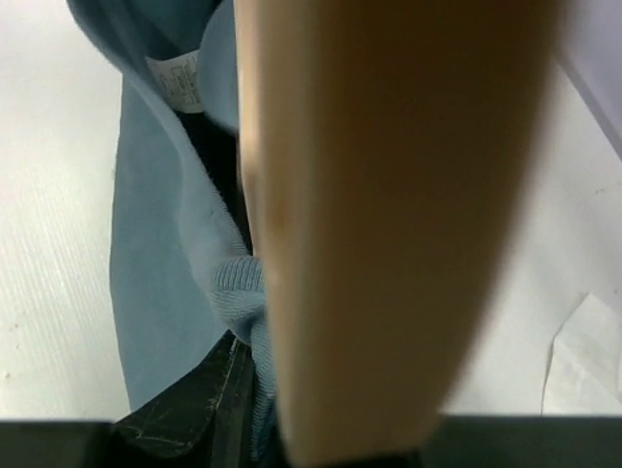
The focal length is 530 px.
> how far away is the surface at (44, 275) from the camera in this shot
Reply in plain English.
I'd say 14.8 in.
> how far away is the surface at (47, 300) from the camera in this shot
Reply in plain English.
I'd say 14.6 in.
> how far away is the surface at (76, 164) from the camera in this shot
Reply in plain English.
I'd say 16.3 in.
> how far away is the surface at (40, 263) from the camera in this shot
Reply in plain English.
I'd say 14.9 in.
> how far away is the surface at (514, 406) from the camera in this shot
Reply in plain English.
I'd say 17.0 in.
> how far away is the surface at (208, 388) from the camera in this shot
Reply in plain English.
I'd say 3.6 in.
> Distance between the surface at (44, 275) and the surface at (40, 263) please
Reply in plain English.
Close to 0.4 in.
